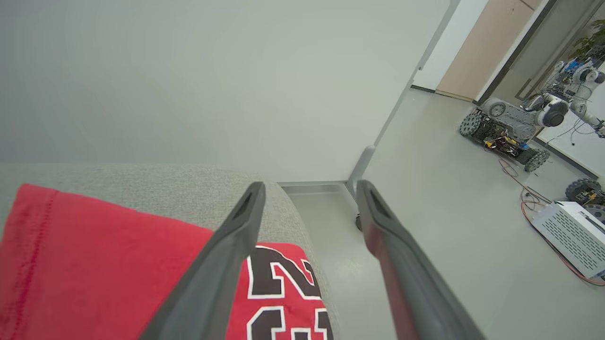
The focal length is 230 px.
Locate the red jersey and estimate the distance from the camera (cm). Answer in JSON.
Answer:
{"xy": [117, 265], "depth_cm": 14.2}

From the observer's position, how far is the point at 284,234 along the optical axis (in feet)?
0.877

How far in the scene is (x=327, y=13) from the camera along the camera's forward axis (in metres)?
0.471

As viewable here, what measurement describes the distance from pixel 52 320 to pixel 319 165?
27.06 inches

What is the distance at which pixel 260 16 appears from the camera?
17.30 inches

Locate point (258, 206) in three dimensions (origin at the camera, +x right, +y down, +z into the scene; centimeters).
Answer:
(-1.8, 1.6, 9.6)

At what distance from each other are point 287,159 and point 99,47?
48.0cm

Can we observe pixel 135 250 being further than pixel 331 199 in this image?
No

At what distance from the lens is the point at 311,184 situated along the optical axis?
82.6 cm

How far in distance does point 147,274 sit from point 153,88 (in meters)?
0.436

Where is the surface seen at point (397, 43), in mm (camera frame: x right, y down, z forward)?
(234, -307, 564)

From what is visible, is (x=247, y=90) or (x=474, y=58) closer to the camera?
(x=247, y=90)

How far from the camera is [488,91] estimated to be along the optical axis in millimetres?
3270

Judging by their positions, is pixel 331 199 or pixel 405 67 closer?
pixel 405 67

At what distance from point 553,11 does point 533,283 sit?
3.633 metres

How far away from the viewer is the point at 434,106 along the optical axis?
2.580m

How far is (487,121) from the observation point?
1946 millimetres

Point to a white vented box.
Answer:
[569, 236]

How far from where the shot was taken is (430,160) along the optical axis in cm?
154.3

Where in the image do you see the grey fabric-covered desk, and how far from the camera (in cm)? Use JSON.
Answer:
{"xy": [155, 182], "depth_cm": 25.6}
